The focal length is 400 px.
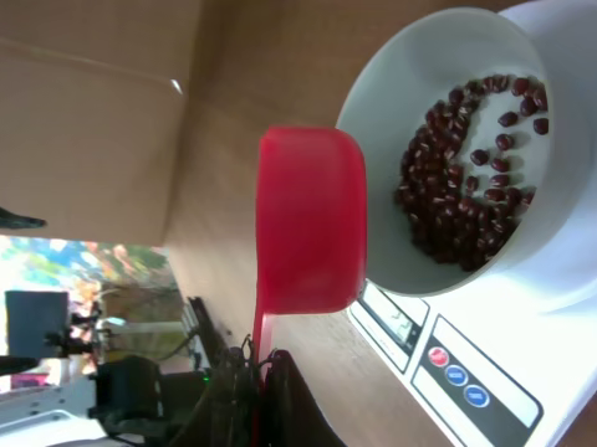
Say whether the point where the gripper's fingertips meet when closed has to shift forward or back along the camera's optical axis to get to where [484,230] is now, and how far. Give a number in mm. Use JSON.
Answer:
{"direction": "forward", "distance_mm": 95}

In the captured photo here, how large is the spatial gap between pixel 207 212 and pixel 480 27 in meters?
0.592

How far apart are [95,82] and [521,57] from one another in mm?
855

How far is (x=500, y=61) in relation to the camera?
184 mm

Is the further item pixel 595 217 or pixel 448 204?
pixel 448 204

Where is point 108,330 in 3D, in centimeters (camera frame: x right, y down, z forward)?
(-114.8, 65.1, 234.9)

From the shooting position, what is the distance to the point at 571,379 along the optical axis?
17.8 cm

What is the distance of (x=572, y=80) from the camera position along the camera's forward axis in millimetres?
166

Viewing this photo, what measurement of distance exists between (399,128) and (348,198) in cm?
14.8

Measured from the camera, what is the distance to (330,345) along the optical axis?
362 mm

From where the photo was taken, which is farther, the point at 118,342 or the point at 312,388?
the point at 118,342

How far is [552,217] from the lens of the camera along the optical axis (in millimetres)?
153

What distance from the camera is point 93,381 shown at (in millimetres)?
468

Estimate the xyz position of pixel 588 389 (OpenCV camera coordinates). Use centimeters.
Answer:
(11.9, 6.9, 17.6)

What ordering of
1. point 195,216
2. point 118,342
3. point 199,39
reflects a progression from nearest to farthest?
point 195,216 → point 199,39 → point 118,342

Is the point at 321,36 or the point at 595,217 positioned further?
the point at 321,36

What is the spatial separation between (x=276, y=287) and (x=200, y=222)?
656mm

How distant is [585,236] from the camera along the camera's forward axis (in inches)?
6.39

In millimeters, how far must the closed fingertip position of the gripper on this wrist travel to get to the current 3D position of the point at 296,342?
330

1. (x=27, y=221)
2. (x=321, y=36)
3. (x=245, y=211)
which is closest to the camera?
(x=27, y=221)

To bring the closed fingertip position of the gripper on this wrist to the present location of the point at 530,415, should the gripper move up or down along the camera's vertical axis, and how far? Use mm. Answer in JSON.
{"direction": "down", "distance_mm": 53}

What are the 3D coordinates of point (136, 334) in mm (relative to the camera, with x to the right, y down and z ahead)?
(-1032, 707, 2482)

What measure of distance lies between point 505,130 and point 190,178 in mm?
702

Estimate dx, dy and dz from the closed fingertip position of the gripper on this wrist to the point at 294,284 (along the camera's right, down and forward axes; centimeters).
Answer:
(0.7, -2.0, 0.3)

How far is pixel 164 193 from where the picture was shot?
0.971 m

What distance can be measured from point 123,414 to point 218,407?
458 mm

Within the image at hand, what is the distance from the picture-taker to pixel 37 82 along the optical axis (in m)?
0.769
